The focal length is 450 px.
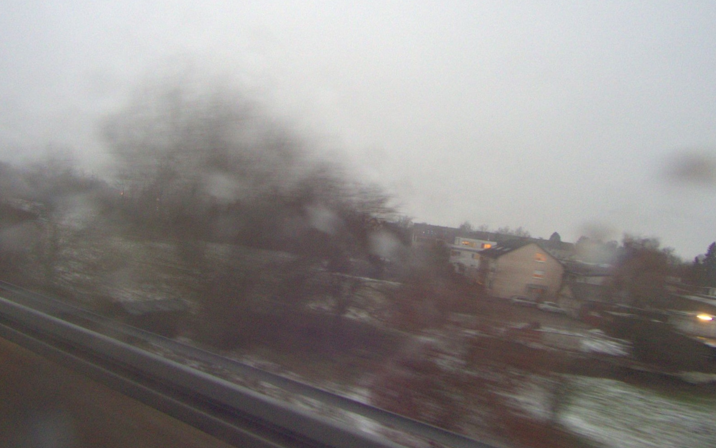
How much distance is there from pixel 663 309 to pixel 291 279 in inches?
1567

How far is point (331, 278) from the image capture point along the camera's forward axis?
1236 cm

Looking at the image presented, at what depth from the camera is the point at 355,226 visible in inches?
433

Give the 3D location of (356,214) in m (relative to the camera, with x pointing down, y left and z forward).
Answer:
(-0.24, 0.07, 11.87)

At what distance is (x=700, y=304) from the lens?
38.5m

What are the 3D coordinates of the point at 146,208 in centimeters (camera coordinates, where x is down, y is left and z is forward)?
(-32, 452, 939)

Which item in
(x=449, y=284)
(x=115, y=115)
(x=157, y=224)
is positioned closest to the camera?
(x=115, y=115)

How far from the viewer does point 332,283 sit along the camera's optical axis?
12.6 m

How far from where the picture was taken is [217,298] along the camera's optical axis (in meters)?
10.5

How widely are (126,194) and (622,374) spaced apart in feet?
134

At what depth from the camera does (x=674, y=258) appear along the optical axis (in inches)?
1667

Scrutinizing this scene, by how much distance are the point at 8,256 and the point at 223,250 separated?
655 inches

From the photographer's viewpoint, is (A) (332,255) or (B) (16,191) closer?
(A) (332,255)

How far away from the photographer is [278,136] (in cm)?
1108

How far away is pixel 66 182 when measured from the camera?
2156 cm

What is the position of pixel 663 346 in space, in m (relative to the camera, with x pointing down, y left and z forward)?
(10.26, -26.50, 40.28)

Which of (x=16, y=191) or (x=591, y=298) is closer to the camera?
(x=16, y=191)

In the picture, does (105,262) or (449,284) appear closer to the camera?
(105,262)

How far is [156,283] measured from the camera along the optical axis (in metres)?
11.3

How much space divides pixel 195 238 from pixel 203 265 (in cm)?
126

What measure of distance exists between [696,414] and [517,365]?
2916 cm

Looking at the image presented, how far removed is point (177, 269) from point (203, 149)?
275cm

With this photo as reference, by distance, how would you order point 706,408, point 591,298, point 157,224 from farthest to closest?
point 706,408
point 591,298
point 157,224
